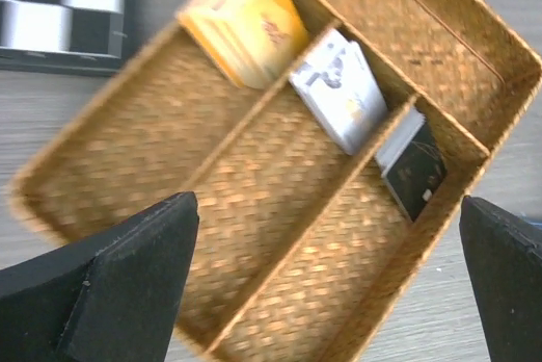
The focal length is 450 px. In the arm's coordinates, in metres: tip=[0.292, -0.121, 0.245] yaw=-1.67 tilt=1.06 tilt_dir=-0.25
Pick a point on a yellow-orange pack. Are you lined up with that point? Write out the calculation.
Yellow-orange pack: pixel (247, 23)
Going straight down, the gripper lands at: (258, 216)
Offset right in the image ~ -0.017 m
Offset up in the image ~ 0.140 m
Image right, in the arm's axes = (cos(yaw), sin(yaw)) = (cos(-1.67), sin(-1.67)) = (-0.099, -0.995)
Image up, in the arm's axes = (-sin(yaw), cos(yaw)) = (0.995, -0.099)
Move = offset right * image right + offset up * image up = -0.017 * (-0.099, -0.995) + 0.140 * (0.995, -0.099) = (0.141, 0.003) m
New position = tip + move = (0.292, -0.121) + (0.141, 0.003) = (0.433, -0.118) m
Length of the move = sqrt(0.141**2 + 0.003**2) = 0.141 m
Lined up (within 0.02 m)? 0.141 >= 0.02, so no
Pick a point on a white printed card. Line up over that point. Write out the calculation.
White printed card: pixel (342, 91)
Going straight down, the gripper lands at: (258, 216)
Offset right in the image ~ 0.057 m
Offset up in the image ~ 0.096 m
Image right, in the arm's axes = (cos(yaw), sin(yaw)) = (cos(-1.67), sin(-1.67)) = (-0.099, -0.995)
Image up, in the arm's axes = (-sin(yaw), cos(yaw)) = (0.995, -0.099)
Move = offset right * image right + offset up * image up = 0.057 * (-0.099, -0.995) + 0.096 * (0.995, -0.099) = (0.090, -0.066) m
New position = tip + move = (0.292, -0.121) + (0.090, -0.066) = (0.382, -0.187) m
Length of the move = sqrt(0.090**2 + (-0.066)**2) = 0.112 m
Lined up before the move (within 0.02 m)? 0.112 >= 0.02, so no
